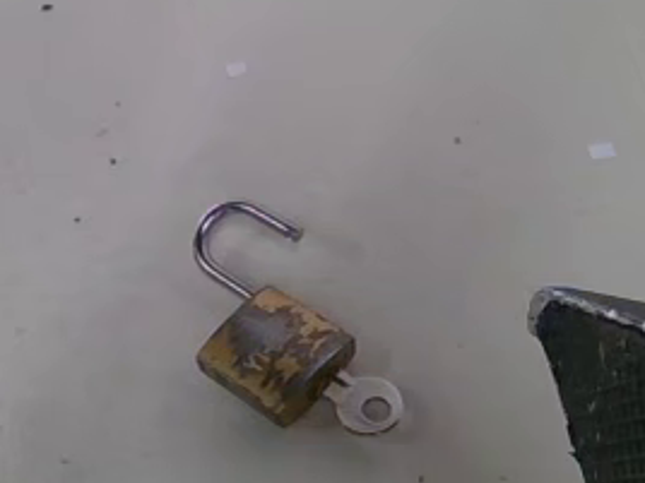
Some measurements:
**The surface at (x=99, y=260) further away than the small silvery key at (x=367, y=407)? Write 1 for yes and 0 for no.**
1

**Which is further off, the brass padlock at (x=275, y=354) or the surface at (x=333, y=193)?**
surface at (x=333, y=193)

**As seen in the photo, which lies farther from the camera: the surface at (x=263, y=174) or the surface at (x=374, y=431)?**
surface at (x=263, y=174)

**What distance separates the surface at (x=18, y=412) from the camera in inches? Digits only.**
7.5

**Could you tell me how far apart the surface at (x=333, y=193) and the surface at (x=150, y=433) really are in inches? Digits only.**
2.6

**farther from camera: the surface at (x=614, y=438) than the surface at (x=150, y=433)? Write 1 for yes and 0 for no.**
0

